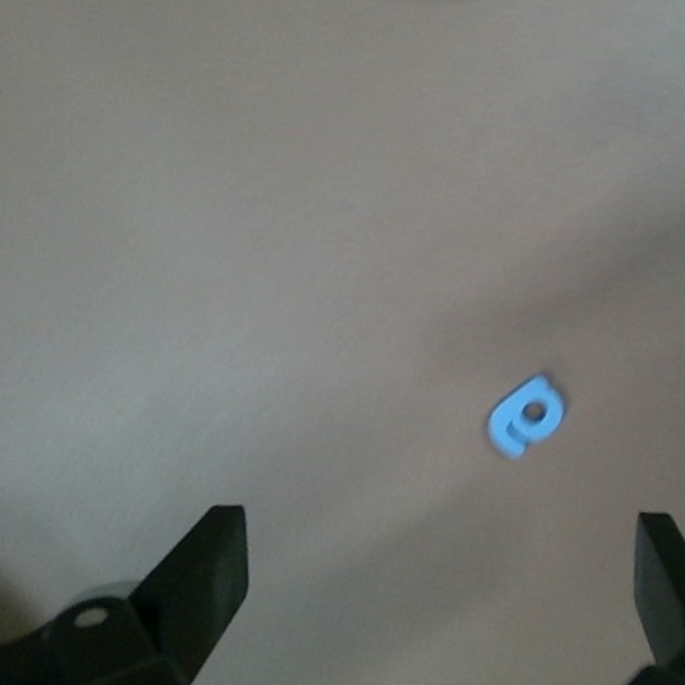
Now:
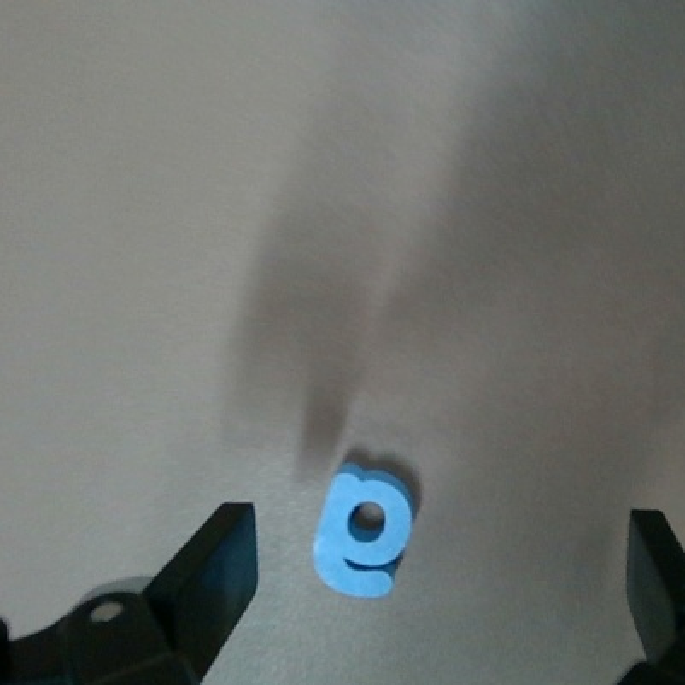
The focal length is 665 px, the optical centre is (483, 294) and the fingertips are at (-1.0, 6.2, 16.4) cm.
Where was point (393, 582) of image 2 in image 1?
[533, 454]
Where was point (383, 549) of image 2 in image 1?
[535, 433]
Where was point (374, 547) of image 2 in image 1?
[530, 430]
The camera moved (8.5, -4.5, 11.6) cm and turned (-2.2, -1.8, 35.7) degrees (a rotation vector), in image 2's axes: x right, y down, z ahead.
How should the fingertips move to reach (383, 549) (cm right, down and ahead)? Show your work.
Match in image 1: (535, 433)
Lens distortion: small
Corrected for the turn = (535, 433) rotated by (2.2, 1.8, -35.7) degrees = (618, 346)
Disparity in x = 618 - 383 = 235 px
Pixels from centre = 618 - 483 = 135 px
Depth = (focal length * move right - pixels from centre * move ahead) / disparity = (665 * 8.5 - 135 * 11.6) / 235 = (5652.5 - 1566) / 235 = 4086.5 / 235 = 17.4 cm
Right of the camera = (x - centre x) * depth / focal length = (383 - 483) * 17.4 / 665 = -2.6 cm
Down from the camera = (y - centre y) * depth / focal length = (549 - 294) * 17.4 / 665 = 6.7 cm
Offset = (right, down, depth) - fingertips = (-2.6, 6.7, 17.4) - (-1.0, 6.2, 16.4) = (-1.6, 0.5, 1.0) cm
Between the fingers? maybe
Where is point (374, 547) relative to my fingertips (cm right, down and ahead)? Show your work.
Match in image 1: (530, 430)
Lens distortion: small
Corrected for the turn = (530, 430) rotated by (2.2, 1.8, -35.7) degrees = (612, 347)
Disparity in x = 612 - 374 = 238 px
Pixels from centre = 612 - 483 = 129 px
Depth = (focal length * move right - pixels from centre * move ahead) / disparity = (665 * 8.5 - 129 * 11.6) / 238 = (5652.5 - 1496.4) / 238 = 4156.1 / 238 = 17.5 cm
Right of the camera = (x - centre x) * depth / focal length = (374 - 483) * 17.5 / 665 = -2.9 cm
Down from the camera = (y - centre y) * depth / focal length = (547 - 294) * 17.5 / 665 = 6.7 cm
Offset = (right, down, depth) - fingertips = (-2.9, 6.7, 17.5) - (-1.0, 6.2, 16.4) = (-1.9, 0.5, 1.1) cm
Between the fingers? maybe
